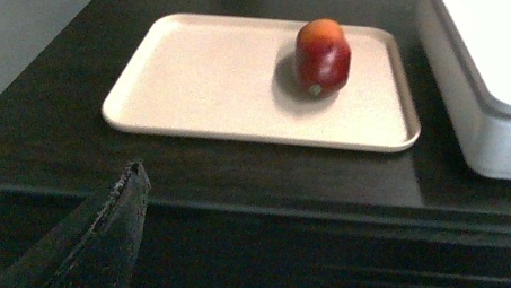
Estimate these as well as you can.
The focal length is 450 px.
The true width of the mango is 2.2 inches.
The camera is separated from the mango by 17.6 inches.
